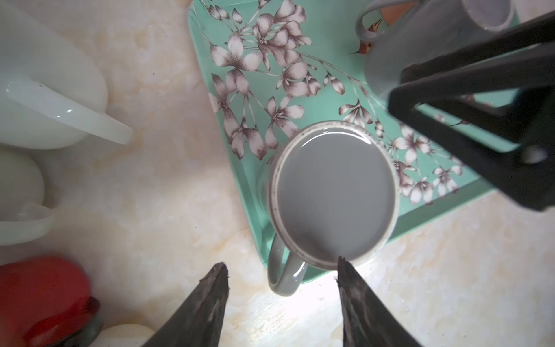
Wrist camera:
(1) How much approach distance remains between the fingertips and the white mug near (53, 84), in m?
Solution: 0.08
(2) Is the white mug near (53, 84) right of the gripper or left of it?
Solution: left
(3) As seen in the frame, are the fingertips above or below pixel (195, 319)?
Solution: above
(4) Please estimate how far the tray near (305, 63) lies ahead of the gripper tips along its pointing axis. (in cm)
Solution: 20
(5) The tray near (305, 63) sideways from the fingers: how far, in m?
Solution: right: 0.03
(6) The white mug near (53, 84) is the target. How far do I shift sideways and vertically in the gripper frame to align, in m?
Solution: left: 0.15, up: 0.07
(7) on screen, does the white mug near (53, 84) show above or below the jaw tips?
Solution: above
